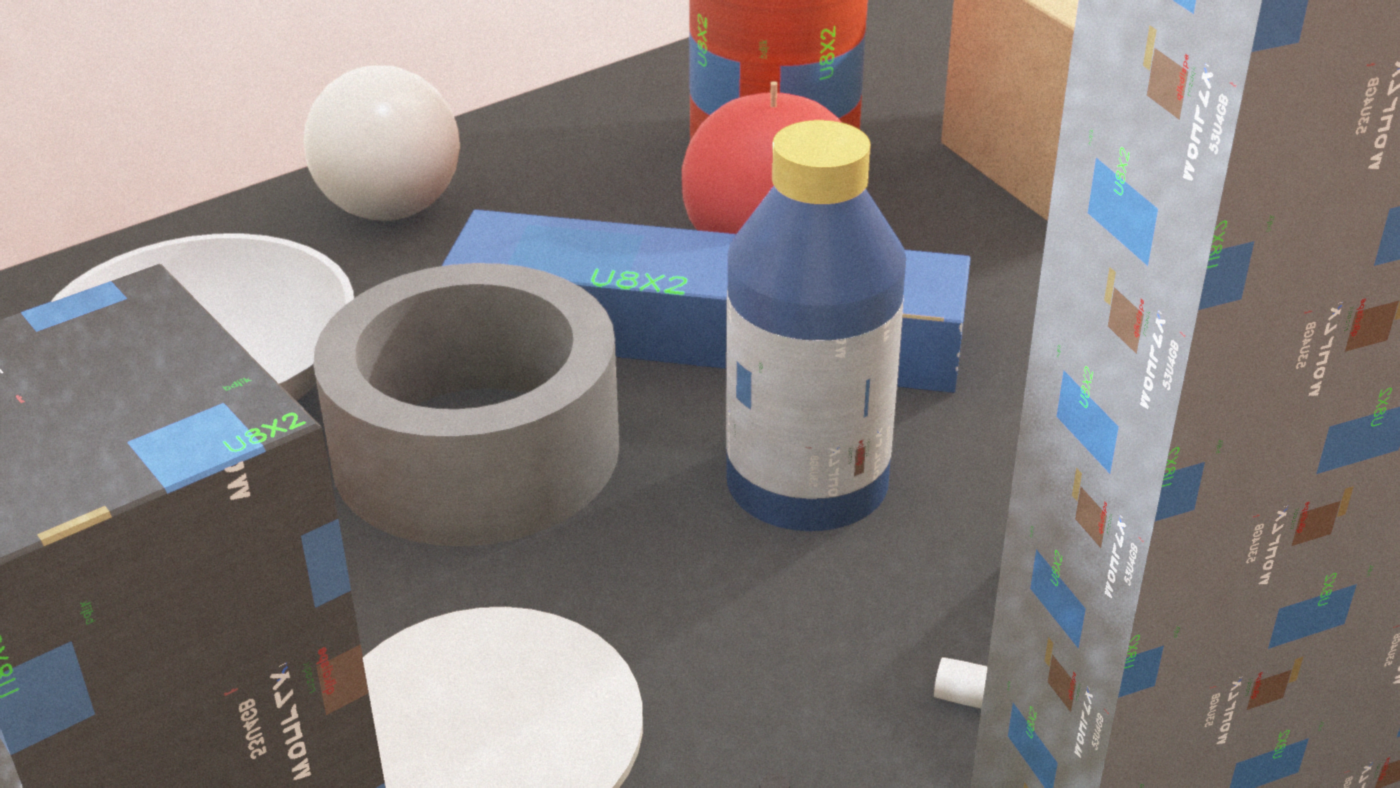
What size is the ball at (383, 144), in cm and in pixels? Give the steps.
Real size ≈ 6.5 cm
Opposite edges: (326, 87), (436, 198)
Size in the image = sqrt((436 - 326)^2 + (198 - 87)^2) = 156 px
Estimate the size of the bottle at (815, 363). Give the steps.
Real size ≈ 14.1 cm
Opposite edges: (814, 530), (817, 121)
Size in the image = sqrt((817 - 814)^2 + (530 - 121)^2) = 409 px
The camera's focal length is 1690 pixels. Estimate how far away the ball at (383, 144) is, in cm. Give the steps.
Distance from the camera = focal length * real size / size in the image = 1690 * 6.5 / 156 = 70.4 cm
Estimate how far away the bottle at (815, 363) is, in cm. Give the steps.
Distance from the camera = focal length * real size / size in the image = 1690 * 14.1 / 409 = 58.3 cm
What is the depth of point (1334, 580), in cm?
39.2
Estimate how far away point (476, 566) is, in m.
0.571
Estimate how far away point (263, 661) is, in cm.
32.9
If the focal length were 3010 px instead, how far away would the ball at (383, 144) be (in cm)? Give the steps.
Distance from the camera = focal length * real size / size in the image = 3010 * 6.5 / 156 = 125.4 cm
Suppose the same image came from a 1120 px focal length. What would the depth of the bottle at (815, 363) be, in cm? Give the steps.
Distance from the camera = focal length * real size / size in the image = 1120 * 14.1 / 409 = 38.6 cm
